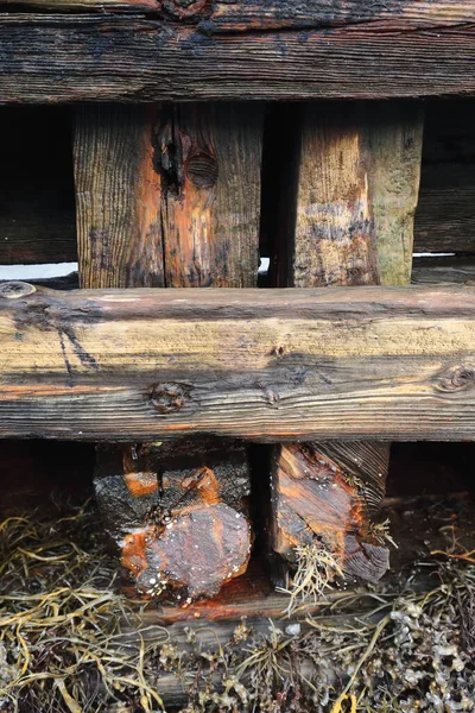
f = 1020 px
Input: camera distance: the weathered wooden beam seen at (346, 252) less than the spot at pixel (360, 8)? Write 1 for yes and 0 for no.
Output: 0
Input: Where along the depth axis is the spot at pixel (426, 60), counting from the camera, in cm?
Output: 149.8cm.
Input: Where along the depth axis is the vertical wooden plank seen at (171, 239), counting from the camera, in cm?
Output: 165.0cm.
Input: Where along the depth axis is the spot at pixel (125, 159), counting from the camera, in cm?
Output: 159.8cm.
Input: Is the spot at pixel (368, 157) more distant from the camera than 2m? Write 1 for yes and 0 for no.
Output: 0
